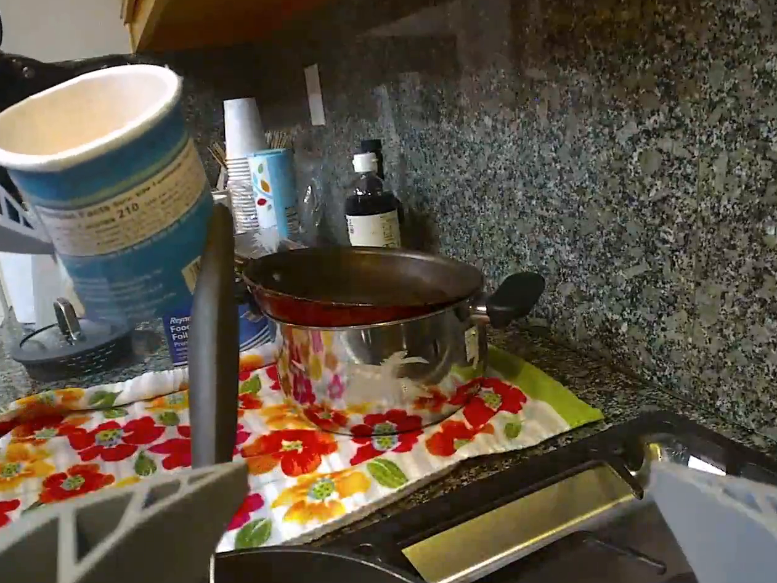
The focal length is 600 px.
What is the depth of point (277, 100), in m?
1.36
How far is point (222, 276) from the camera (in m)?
0.23
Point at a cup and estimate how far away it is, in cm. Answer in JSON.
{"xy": [100, 156], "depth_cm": 18.6}
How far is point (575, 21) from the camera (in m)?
0.52
